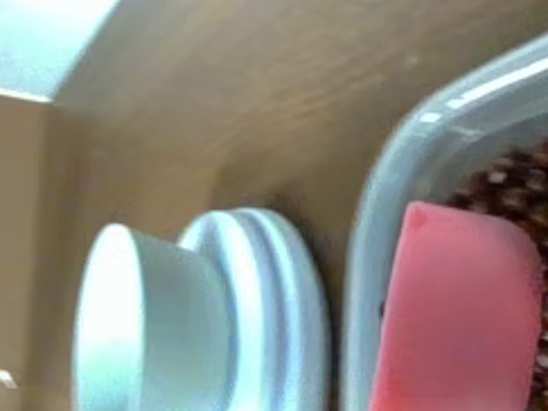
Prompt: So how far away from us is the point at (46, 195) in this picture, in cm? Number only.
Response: 110.9

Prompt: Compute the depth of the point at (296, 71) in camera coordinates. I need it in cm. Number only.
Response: 40.8

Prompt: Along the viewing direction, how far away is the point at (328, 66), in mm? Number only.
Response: 375

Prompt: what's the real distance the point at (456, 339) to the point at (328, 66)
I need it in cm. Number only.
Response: 27.6

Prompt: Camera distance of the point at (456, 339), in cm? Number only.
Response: 11.5

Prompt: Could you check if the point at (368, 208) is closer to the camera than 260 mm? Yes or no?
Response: yes

